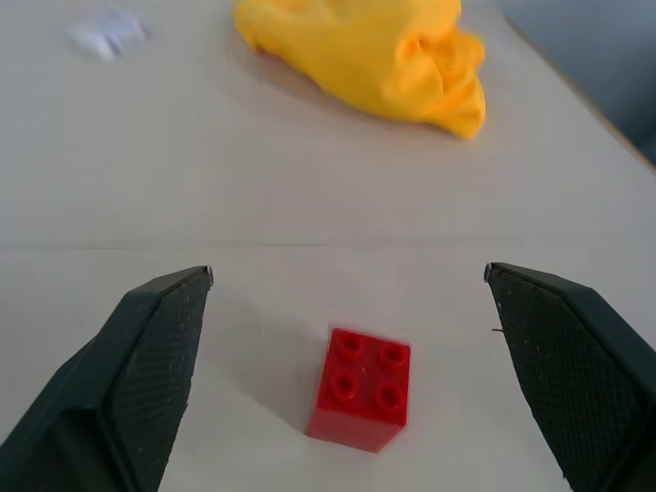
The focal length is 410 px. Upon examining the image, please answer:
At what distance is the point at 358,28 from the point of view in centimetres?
30.9

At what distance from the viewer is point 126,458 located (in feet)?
0.20

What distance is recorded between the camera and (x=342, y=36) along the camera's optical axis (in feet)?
1.02

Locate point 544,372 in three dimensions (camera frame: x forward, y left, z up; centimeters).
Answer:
(7.7, -4.3, -2.5)

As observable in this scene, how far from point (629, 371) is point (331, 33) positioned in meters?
0.32

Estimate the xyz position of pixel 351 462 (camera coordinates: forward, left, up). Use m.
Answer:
(0.151, -0.011, -0.082)

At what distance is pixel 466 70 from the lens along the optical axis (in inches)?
12.68

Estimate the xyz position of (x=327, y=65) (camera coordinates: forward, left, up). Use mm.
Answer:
(318, -5, 142)

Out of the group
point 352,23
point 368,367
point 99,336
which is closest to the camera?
point 99,336

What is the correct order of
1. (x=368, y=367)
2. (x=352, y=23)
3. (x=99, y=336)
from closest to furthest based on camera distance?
(x=99, y=336) → (x=368, y=367) → (x=352, y=23)

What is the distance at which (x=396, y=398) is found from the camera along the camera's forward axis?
0.449 ft

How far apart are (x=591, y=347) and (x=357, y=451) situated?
0.11 m

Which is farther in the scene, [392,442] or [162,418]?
[392,442]

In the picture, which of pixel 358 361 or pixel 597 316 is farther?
pixel 358 361

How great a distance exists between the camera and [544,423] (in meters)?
0.08

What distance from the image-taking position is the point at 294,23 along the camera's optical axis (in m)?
0.33

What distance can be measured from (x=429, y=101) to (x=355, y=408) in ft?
0.82

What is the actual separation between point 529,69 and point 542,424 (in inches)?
18.33

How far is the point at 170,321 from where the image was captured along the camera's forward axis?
7.7 centimetres

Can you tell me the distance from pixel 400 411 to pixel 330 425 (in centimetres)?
2.6

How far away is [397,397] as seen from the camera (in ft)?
0.45

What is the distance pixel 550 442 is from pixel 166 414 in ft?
0.24

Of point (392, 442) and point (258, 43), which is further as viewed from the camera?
point (258, 43)
